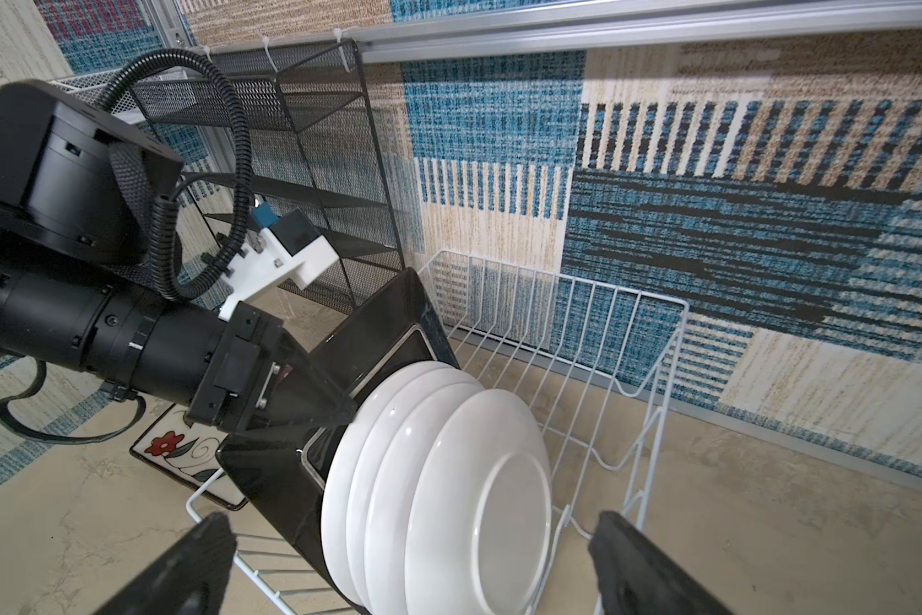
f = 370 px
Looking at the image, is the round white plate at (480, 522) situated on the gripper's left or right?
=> right
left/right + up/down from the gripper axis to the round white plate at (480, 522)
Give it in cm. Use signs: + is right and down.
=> (4.6, 13.0)
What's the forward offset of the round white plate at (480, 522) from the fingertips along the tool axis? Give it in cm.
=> 10.2
